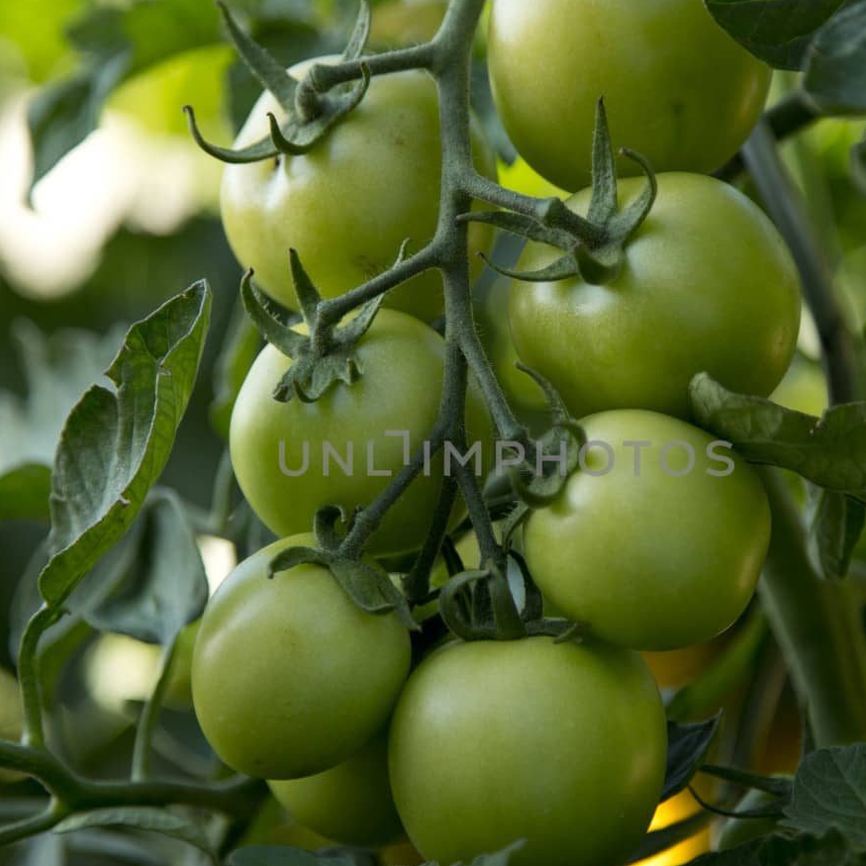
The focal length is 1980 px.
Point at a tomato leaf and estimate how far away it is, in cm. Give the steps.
Pixel: (120, 437)
Endpoints: (48, 603), (196, 283)
Apparent size = √((196 − 48)² + (603 − 283)²) = 353 px
Real size ≈ 7.5 cm
Depth = focal length × real size ÷ apparent size = 1980 × 7.5 ÷ 353 = 42.1 cm
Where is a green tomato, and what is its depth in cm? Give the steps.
Pixel: (665, 307)
Endpoints: (520, 357), (792, 262)
Apparent size = √((792 − 520)² + (357 − 262)²) = 288 px
Real size ≈ 5.7 cm
Depth = focal length × real size ÷ apparent size = 1980 × 5.7 ÷ 288 = 39.2 cm
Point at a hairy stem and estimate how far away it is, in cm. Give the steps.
Pixel: (817, 629)
Endpoints: (763, 468), (855, 740)
Apparent size = √((855 − 763)² + (740 − 468)²) = 287 px
Real size ≈ 7.7 cm
Depth = focal length × real size ÷ apparent size = 1980 × 7.7 ÷ 287 = 53.1 cm
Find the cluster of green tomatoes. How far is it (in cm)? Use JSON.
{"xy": [605, 363], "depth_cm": 39.0}
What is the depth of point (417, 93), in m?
0.427
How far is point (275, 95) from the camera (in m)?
0.419
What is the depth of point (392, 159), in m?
0.418
